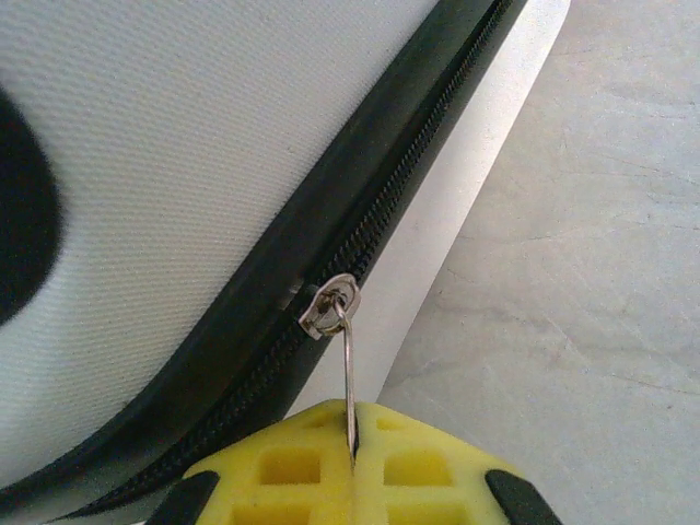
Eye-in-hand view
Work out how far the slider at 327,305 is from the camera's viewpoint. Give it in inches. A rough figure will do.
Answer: I'd say 3 in.
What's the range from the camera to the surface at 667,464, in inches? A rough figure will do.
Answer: Somewhere near 6 in.
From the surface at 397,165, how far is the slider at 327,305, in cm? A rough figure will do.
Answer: About 3 cm apart.
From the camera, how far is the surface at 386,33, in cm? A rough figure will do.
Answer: 8 cm from the camera.
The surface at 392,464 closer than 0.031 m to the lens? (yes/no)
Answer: No
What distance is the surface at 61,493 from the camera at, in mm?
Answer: About 65 mm.
